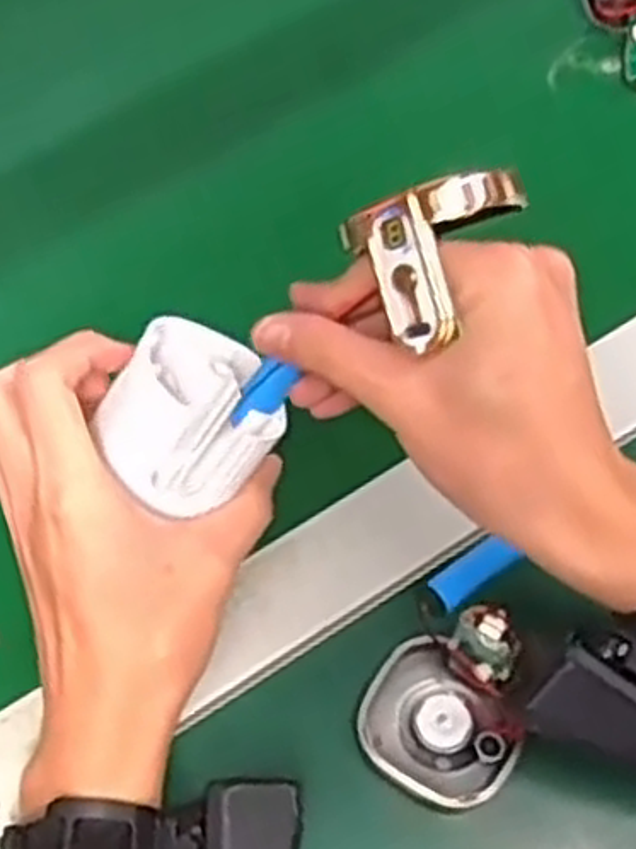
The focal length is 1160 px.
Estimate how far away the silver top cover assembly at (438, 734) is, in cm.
41.1
